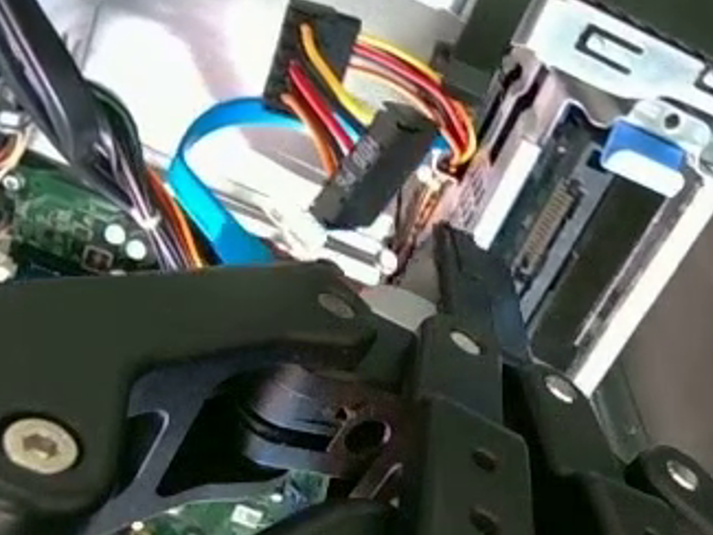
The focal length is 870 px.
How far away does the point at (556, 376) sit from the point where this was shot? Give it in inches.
5.4 inches
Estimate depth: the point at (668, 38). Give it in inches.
6.2 inches
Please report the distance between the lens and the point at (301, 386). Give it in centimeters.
11.3 centimeters
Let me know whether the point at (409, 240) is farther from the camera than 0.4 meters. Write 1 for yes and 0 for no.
0
